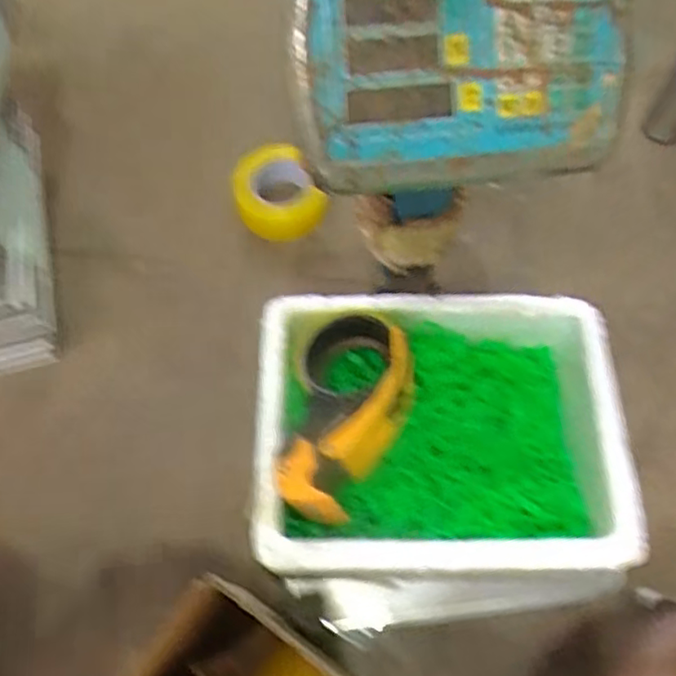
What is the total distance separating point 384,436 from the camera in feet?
1.688

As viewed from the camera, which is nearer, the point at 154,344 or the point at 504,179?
the point at 504,179

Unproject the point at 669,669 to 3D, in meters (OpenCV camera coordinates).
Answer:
(0.277, 0.277, 0.528)

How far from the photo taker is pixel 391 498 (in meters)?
0.516

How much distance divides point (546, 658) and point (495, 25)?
0.612m

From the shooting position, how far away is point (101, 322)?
872 mm

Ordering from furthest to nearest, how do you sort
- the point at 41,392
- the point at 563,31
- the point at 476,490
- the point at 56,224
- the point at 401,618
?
the point at 56,224 > the point at 41,392 > the point at 401,618 > the point at 476,490 > the point at 563,31

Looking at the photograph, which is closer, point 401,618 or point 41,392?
point 401,618

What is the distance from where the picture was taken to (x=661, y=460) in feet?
2.582

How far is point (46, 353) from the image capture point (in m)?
0.795

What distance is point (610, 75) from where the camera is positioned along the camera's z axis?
0.454m

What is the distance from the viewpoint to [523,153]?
46.4 centimetres

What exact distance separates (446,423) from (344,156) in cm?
25.2

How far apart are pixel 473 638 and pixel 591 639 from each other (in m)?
0.124

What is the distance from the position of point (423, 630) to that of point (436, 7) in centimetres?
59.2

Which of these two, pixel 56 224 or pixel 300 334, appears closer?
pixel 300 334

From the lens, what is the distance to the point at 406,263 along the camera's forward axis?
653 mm

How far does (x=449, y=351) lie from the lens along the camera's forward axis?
590 millimetres

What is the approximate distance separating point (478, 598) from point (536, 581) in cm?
6.0

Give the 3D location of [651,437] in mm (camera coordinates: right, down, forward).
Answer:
(399, 126, 801)

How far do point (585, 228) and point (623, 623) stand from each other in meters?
0.505

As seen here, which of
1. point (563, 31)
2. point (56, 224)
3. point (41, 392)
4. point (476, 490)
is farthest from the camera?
point (56, 224)

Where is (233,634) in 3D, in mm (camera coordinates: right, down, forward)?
(-101, 288, 611)
